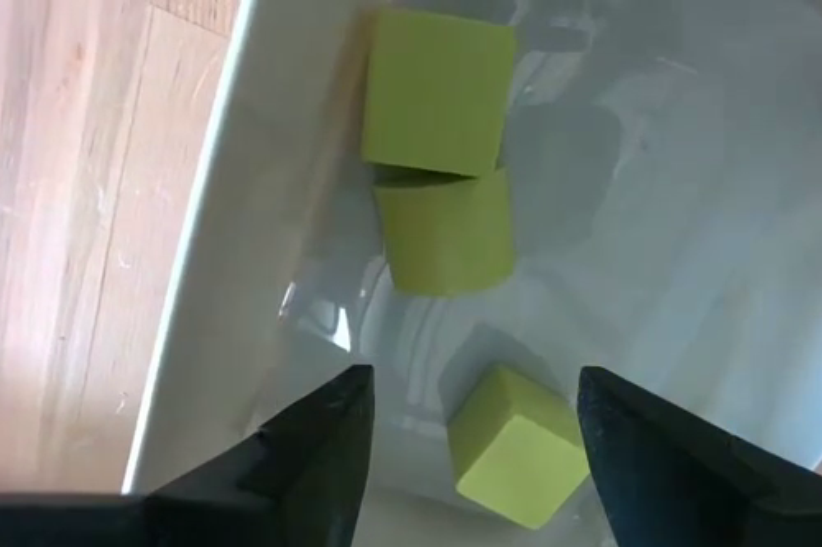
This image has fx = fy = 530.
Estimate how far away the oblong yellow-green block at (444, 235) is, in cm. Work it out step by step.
True span ≈ 3.2 cm
Edges: (384, 245), (509, 226)
Span in pixels = √((509 − 384)² + (245 − 226)²) = 126 px
Depth = focal length × true span / span in pixels = 530 × 3.2 / 126 = 13.5 cm
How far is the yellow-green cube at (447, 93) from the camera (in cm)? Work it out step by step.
True span ≈ 2.9 cm
Edges: (367, 83), (507, 102)
Span in pixels = √((507 − 367)² + (102 − 83)²) = 141 px
Depth = focal length × true span / span in pixels = 530 × 2.9 / 141 = 10.9 cm
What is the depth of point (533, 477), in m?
0.153
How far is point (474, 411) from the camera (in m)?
0.166
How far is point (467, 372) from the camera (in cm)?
17.2
